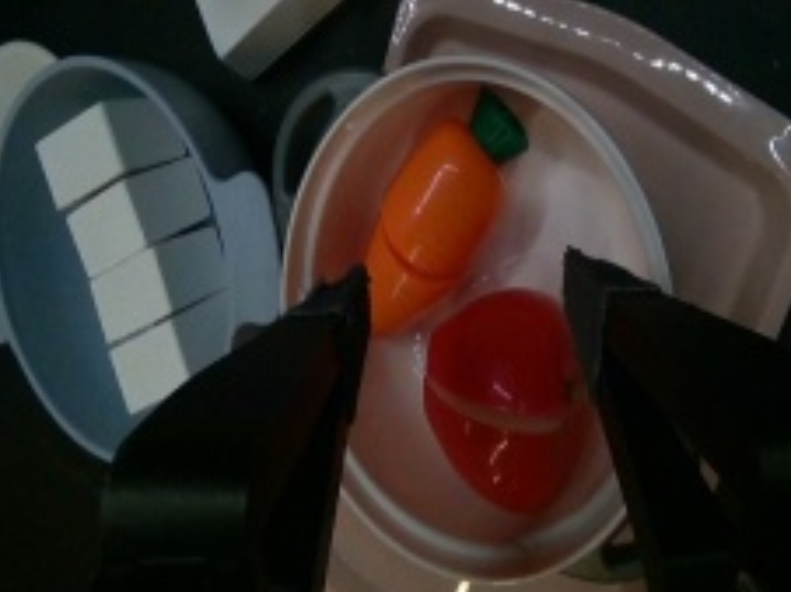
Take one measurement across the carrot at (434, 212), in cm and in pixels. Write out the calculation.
Real size ≈ 3.5 cm
Edge pixels: (389, 187), (480, 239)
Size in pixels = √((480 − 389)² + (239 − 187)²) = 105 px
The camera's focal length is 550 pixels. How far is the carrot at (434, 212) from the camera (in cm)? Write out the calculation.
Distance = focal length × real size / size in pixels = 550 × 3.5 / 105 = 18.3 cm
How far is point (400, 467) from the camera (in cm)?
19.6
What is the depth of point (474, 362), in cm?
17.4
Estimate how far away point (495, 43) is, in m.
0.203
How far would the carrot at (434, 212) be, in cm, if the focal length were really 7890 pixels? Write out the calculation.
Distance = focal length × real size / size in pixels = 7890 × 3.5 / 105 = 263.0 cm
